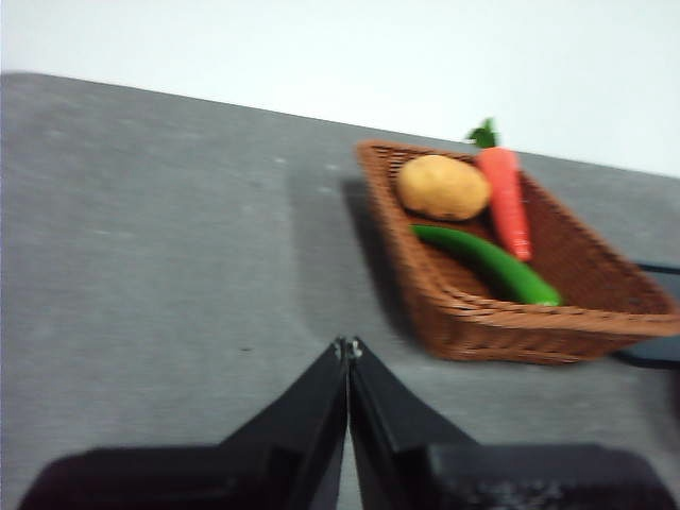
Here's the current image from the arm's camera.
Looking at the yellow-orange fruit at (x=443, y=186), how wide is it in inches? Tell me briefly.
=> Probably around 2.5 inches.
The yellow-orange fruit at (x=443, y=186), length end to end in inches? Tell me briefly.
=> Probably 3.6 inches.
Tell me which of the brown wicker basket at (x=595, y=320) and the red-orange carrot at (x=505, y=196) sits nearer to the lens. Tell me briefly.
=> That's the brown wicker basket.
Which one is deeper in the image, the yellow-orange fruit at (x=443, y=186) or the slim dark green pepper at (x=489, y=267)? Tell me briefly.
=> That's the yellow-orange fruit.
